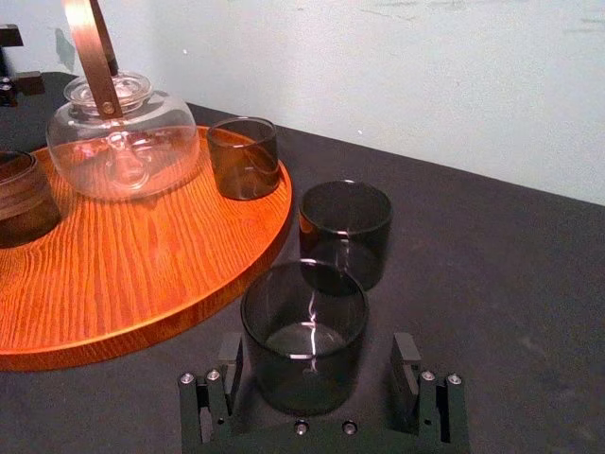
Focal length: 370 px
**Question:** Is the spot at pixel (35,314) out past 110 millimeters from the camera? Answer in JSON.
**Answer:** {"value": true}

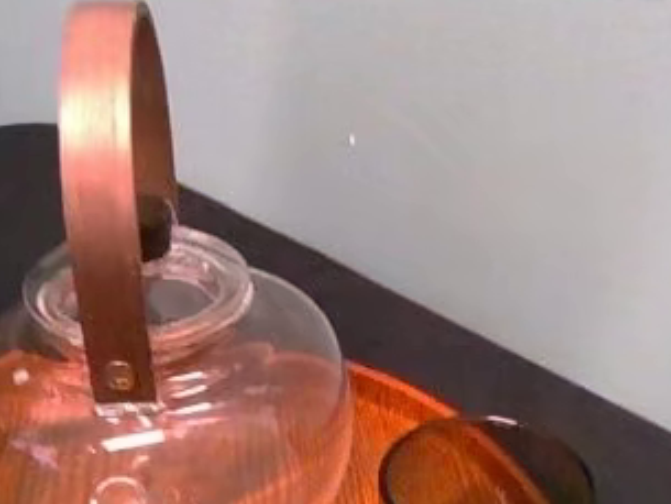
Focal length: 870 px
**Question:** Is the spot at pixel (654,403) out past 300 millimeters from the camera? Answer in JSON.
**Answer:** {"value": true}

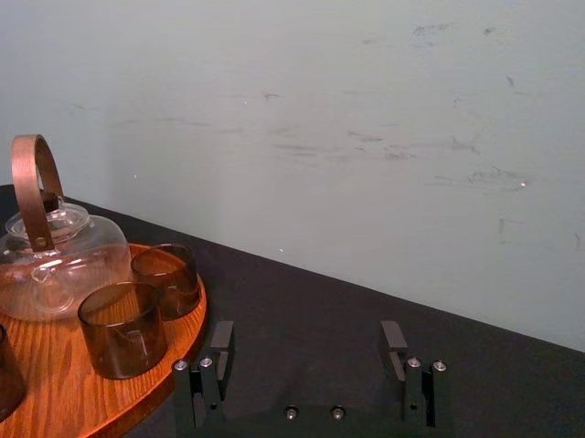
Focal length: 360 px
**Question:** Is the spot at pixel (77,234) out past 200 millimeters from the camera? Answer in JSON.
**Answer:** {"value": true}

